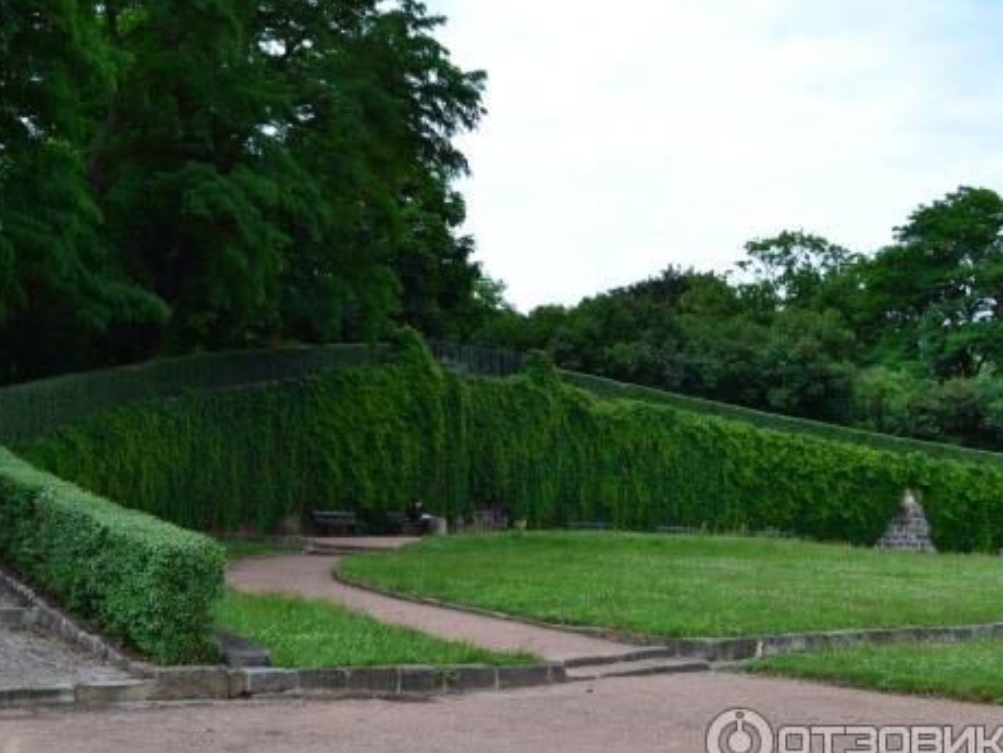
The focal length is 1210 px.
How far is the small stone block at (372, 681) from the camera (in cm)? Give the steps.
Edge pixels: (347, 679), (396, 679)
True size ≈ 38.7 cm
Size in pixels = 396 − 347 = 49 px
Depth = focal length × true size / size in pixels = 1210 × 38.7 / 49 = 955.7 cm
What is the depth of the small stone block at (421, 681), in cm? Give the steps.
Edge pixels: (399, 679), (443, 679)
True size ≈ 35.0 cm
Size in pixels = 443 − 399 = 44 px
Depth = focal length × true size / size in pixels = 1210 × 35.0 / 44 = 962.5 cm
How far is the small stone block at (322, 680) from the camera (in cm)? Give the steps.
Edge pixels: (297, 679), (347, 679)
True size ≈ 38.0 cm
Size in pixels = 347 − 297 = 50 px
Depth = focal length × true size / size in pixels = 1210 × 38.0 / 50 = 919.6 cm
